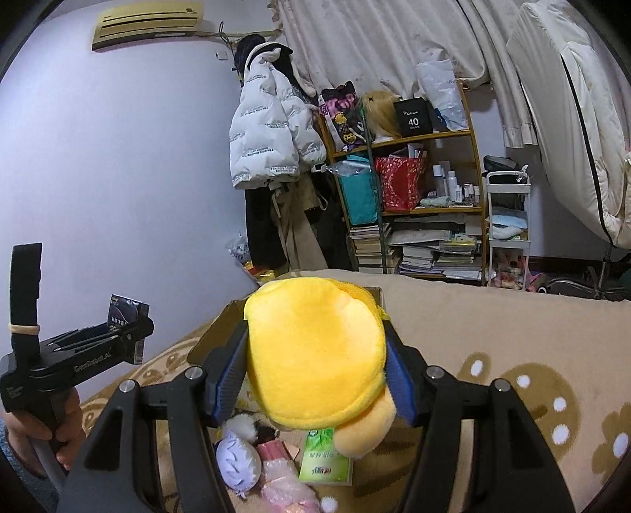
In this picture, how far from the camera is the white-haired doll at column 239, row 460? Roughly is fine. approx. 17cm
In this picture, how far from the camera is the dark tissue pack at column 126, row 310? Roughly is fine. approx. 18cm
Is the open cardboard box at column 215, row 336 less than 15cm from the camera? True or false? false
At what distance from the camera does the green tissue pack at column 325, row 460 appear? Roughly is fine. approx. 19cm
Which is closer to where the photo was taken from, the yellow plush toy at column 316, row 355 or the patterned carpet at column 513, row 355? the yellow plush toy
